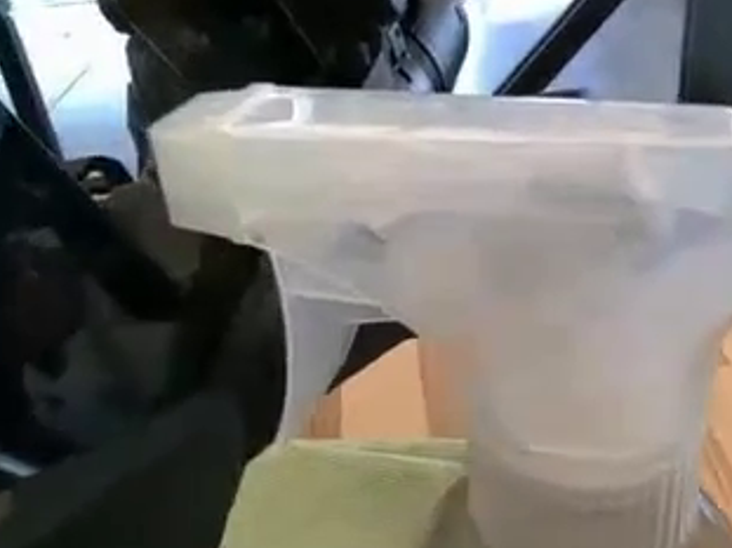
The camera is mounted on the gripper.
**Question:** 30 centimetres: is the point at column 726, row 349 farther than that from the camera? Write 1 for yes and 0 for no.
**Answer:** 1

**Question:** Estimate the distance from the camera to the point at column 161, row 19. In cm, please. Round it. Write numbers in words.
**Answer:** twenty-one centimetres

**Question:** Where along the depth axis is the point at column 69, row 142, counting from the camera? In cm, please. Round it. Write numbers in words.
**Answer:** three hundred thirteen centimetres

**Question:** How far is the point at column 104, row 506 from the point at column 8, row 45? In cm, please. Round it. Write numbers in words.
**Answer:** two hundred eighty-two centimetres

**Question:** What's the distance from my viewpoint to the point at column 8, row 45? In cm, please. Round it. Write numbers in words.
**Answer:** two hundred fifty-six centimetres

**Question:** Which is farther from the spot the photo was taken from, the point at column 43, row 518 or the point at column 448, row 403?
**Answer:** the point at column 448, row 403

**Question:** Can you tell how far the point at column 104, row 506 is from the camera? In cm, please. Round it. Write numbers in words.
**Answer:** eight centimetres

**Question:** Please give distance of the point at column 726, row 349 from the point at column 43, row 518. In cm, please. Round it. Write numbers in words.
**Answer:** forty-two centimetres

